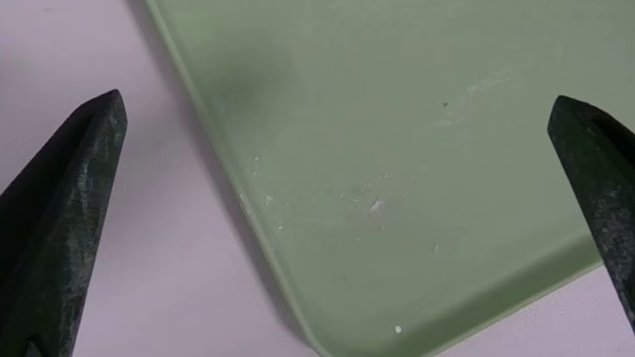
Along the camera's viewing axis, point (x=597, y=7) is 233 mm out.
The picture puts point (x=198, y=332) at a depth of 224 mm.
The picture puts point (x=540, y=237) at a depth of 246 mm.
